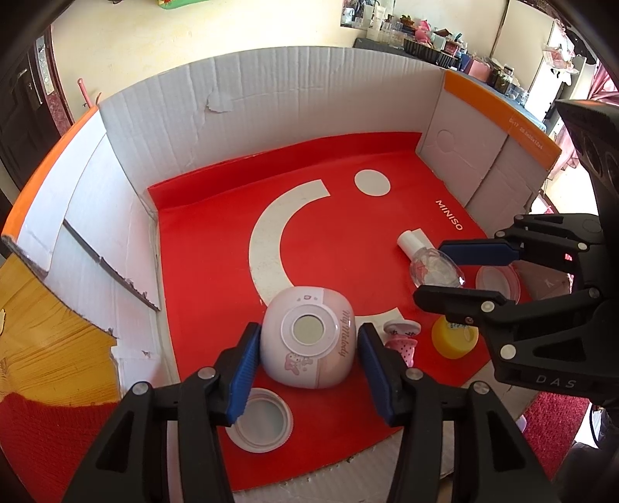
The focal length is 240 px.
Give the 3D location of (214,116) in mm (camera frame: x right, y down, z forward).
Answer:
(-58, -93, 115)

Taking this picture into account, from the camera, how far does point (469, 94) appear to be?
4.52 inches

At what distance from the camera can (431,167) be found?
19.1cm

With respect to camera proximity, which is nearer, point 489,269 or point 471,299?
point 471,299

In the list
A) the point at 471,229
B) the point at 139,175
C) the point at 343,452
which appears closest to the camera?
the point at 343,452

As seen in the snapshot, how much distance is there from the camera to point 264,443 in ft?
0.27

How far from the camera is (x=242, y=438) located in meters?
0.08

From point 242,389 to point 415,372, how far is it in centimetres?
6.3

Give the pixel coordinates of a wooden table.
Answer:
(47, 348)

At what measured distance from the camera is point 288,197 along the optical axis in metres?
0.16

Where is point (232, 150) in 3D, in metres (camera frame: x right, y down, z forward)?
(-0.052, -0.080, 0.140)

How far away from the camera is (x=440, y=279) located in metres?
0.12

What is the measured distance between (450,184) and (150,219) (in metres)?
0.25

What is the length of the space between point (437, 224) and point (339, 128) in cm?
10.5

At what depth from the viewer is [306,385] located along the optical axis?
0.09m

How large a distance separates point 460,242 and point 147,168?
0.684ft

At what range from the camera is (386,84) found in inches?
5.20

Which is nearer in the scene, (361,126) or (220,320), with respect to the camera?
(220,320)
